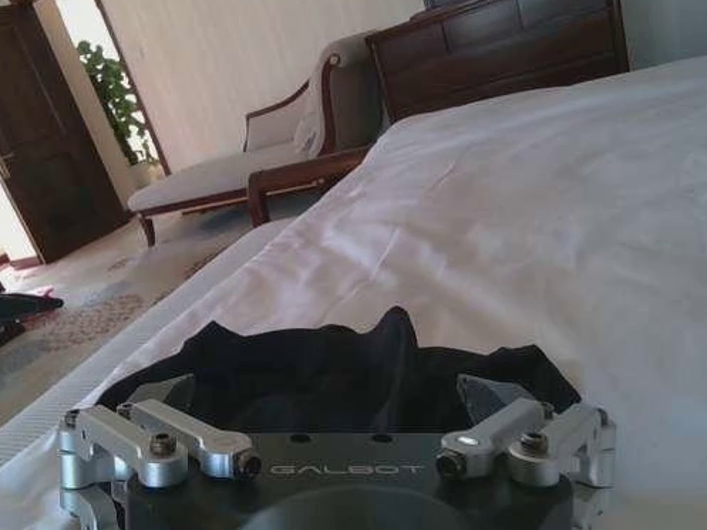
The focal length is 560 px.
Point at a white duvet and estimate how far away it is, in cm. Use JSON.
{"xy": [581, 222], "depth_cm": 58.7}
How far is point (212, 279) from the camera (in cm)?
139.4
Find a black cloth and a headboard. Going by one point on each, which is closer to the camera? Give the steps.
Black cloth: at (333, 378), depth ≈ 38.1 cm
Headboard: at (545, 27), depth ≈ 251.3 cm
Depths: 38.1 < 251.3
Closer to the camera: black cloth
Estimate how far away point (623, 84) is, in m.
1.08
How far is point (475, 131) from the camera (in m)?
1.09
